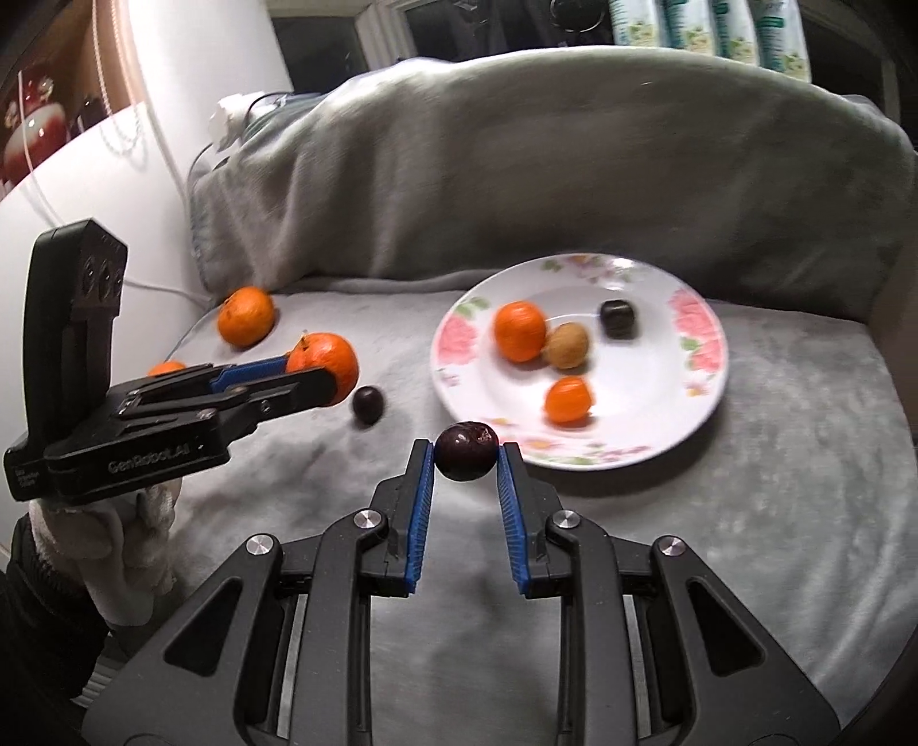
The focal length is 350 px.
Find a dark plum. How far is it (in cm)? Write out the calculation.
Pixel: (466, 451)
Edge pixels: (434, 451), (498, 451)
Size in pixels = 498 - 434 = 64 px
True size ≈ 2.2 cm
Depth = focal length × true size / size in pixels = 350 × 2.2 / 64 = 12.0 cm
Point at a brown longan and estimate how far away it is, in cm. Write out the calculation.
Pixel: (567, 345)
Edge pixels: (544, 346), (589, 346)
Size in pixels = 589 - 544 = 45 px
True size ≈ 2.7 cm
Depth = focal length × true size / size in pixels = 350 × 2.7 / 45 = 21.0 cm
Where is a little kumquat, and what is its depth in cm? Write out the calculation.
Pixel: (568, 399)
Edge pixels: (544, 401), (594, 401)
Size in pixels = 594 - 544 = 50 px
True size ≈ 2.7 cm
Depth = focal length × true size / size in pixels = 350 × 2.7 / 50 = 18.9 cm
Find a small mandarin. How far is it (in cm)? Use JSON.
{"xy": [520, 330], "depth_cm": 20.9}
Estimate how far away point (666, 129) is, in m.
0.165
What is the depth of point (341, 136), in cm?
24.6
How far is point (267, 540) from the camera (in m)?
0.065
